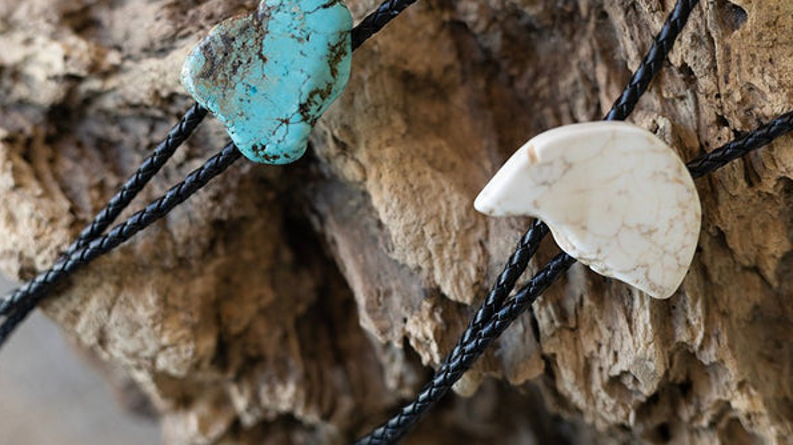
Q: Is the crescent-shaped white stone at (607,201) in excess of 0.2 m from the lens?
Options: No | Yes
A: Yes
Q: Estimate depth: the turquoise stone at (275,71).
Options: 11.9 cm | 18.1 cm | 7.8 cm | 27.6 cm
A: 27.6 cm
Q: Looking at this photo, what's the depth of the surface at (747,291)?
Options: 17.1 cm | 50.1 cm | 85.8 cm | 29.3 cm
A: 29.3 cm
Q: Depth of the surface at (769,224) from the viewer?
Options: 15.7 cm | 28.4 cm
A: 28.4 cm
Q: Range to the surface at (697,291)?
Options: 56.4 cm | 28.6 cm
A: 28.6 cm
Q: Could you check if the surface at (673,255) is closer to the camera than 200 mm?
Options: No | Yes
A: No
